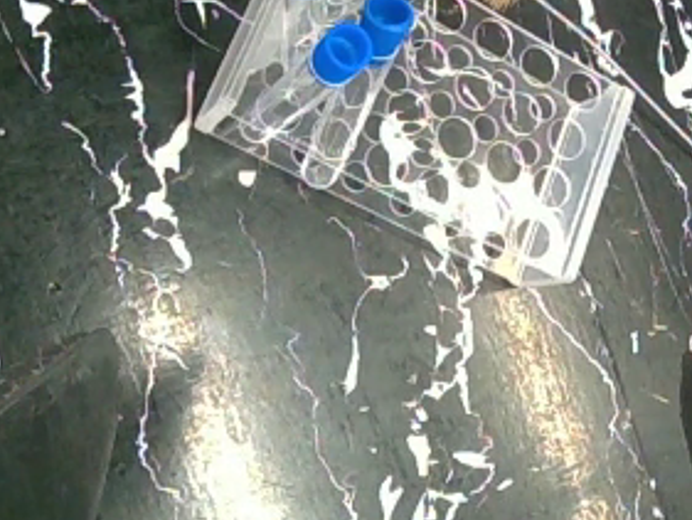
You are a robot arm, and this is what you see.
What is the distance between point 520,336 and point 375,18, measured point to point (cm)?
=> My estimate is 15.1 cm.
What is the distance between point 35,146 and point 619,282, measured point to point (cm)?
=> My estimate is 21.6 cm.
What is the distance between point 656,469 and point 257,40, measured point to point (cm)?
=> My estimate is 22.1 cm.
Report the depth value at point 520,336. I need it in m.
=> Roughly 0.350 m.
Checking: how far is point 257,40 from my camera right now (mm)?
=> I'd estimate 287 mm.
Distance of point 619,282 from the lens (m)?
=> About 0.367 m.
